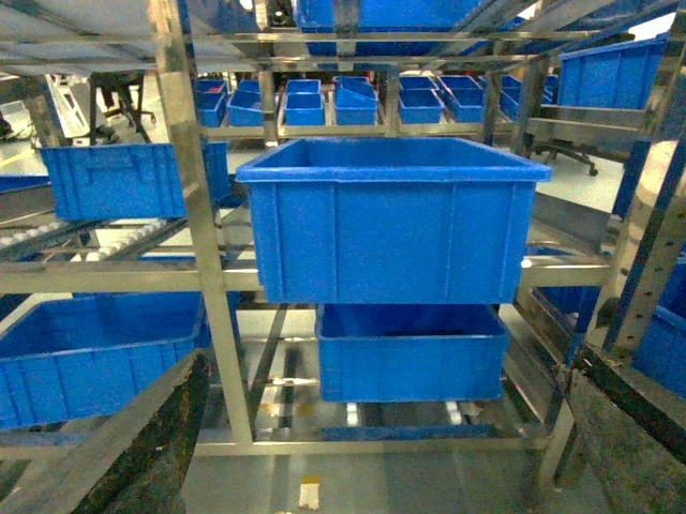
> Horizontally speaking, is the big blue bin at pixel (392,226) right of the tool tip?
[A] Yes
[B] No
[A] Yes
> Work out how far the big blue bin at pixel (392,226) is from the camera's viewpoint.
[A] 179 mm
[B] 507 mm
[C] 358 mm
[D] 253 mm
[B] 507 mm
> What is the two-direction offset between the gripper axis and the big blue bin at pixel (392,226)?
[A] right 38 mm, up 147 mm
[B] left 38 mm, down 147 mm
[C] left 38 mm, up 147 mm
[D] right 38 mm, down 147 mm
[D] right 38 mm, down 147 mm
